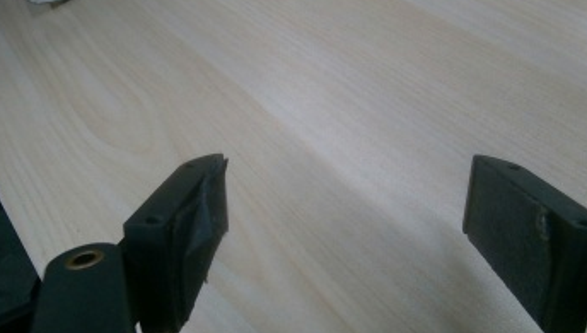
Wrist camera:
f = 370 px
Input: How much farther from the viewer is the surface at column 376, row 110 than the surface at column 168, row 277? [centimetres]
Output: 7.8 centimeters
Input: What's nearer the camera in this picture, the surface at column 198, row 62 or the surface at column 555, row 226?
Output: the surface at column 555, row 226
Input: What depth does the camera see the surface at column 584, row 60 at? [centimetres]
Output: 13.3 centimeters
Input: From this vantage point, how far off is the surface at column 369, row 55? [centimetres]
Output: 15.7 centimeters
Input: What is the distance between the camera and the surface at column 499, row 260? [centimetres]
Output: 8.2 centimeters
